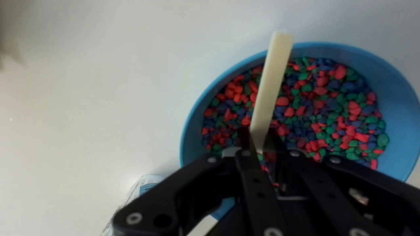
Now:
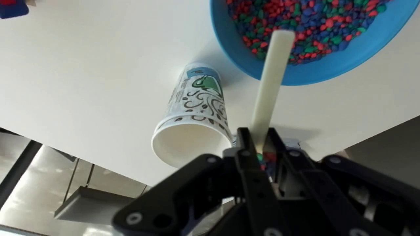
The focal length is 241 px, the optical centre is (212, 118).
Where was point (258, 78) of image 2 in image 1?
hidden
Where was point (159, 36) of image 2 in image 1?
[119, 140]
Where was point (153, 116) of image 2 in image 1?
[87, 222]
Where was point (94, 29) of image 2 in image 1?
[43, 117]
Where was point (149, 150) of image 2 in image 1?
out of view
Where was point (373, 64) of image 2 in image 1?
hidden
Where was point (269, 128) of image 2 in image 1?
on the gripper
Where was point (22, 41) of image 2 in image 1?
out of view
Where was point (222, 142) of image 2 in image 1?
out of view
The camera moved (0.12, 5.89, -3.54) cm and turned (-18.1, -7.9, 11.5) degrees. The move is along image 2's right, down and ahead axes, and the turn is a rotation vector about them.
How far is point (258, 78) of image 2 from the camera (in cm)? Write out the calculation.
Match in image 1: hidden, so can't triangulate
Depth by eye ≈ 26.9 cm
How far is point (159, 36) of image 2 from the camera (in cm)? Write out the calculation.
Match in image 1: (119, 140)
Lens distortion: small
Corrected for the turn = (119, 140) rotated by (18.1, 7.9, -11.5) degrees = (153, 79)
Disparity in y = 79 − 36 = 43 px
Pixels from centre = 79 − 118 = -39 px
Depth = (focal length × move down − pixels from centre × move ahead) ÷ disparity = (241 × 5.89 − (-39) × (-3.54)) ÷ 43 = (1419.49 − 138.06) ÷ 43 = 1281.43 ÷ 43 = 29.8 cm
